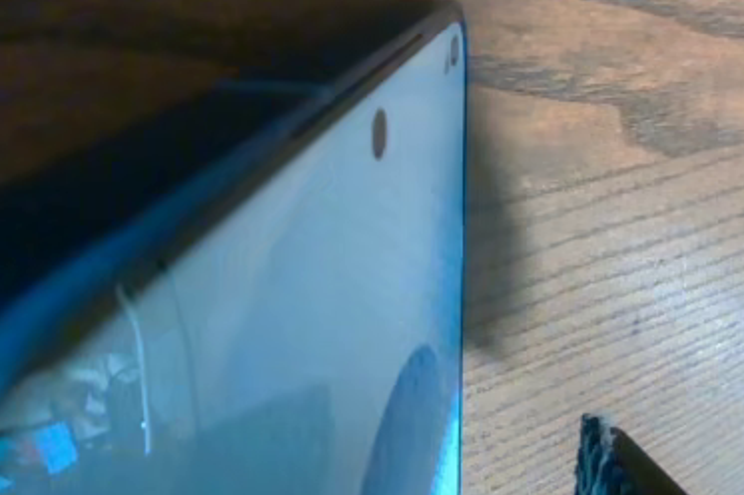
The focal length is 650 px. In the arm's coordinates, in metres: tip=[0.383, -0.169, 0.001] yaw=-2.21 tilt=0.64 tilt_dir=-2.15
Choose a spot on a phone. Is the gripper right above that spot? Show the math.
Phone: pixel (146, 350)
Where the gripper would land: (419, 419)
Error right in the image ≈ -0.037 m
Error up in the image ≈ 0.037 m
Image right, in the arm's axes = (cos(yaw), sin(yaw)) = (cos(-2.21), sin(-2.21)) = (-0.597, -0.803)
Image up, in the arm's axes = (-sin(yaw), cos(yaw)) = (0.803, -0.597)
Move = error right × image right + error up × image up = -0.037 × (-0.597, -0.803) + 0.037 × (0.803, -0.597) = (0.052, 0.008) m
New position = tip + move = (0.383, -0.169) + (0.052, 0.008) = (0.435, -0.161) m
Distance to move = √(0.052² + 0.008²) = 0.053 m
Lined up (within 0.02 m)? 0.053 ≥ 0.02, so no
